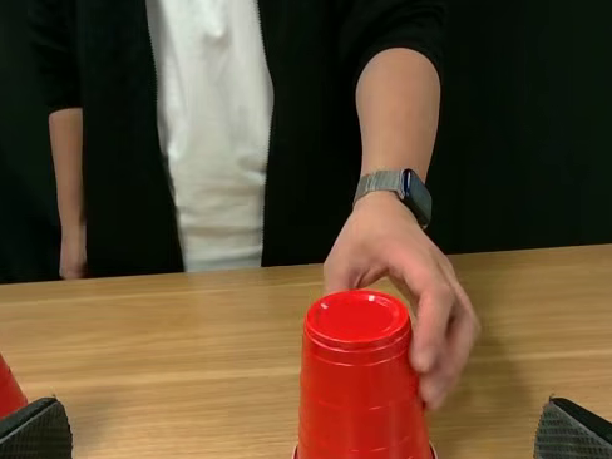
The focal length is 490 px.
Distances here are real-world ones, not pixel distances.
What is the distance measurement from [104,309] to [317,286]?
258 millimetres

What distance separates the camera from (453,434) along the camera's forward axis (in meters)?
0.341

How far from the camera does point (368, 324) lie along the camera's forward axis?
0.278m

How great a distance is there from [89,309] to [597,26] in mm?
948

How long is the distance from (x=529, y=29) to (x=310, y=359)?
0.813 m

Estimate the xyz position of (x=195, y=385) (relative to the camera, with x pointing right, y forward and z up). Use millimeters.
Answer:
(-98, 422, -138)

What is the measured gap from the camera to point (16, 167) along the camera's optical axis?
0.826 metres

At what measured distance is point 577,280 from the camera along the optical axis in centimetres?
53.8

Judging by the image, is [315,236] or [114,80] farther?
[315,236]

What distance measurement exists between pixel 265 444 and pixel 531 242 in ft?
2.676

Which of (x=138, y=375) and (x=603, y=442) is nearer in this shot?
(x=603, y=442)

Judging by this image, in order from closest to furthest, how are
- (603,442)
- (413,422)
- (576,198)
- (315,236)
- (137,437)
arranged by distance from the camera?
1. (603,442)
2. (413,422)
3. (137,437)
4. (315,236)
5. (576,198)

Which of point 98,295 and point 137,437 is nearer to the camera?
point 137,437

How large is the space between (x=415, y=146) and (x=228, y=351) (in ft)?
0.860

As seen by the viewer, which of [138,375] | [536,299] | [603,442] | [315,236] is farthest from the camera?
[315,236]

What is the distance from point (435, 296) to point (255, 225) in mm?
410

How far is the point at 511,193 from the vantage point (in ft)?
3.098

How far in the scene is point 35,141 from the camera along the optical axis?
0.815m

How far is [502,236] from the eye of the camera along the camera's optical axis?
97.3 cm

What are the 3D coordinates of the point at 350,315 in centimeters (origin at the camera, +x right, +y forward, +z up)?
(2.6, 28.7, -5.1)

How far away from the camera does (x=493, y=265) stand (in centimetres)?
59.6

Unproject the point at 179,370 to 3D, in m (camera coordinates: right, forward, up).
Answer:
(-0.117, 0.445, -0.131)

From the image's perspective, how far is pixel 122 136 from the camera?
0.626 metres
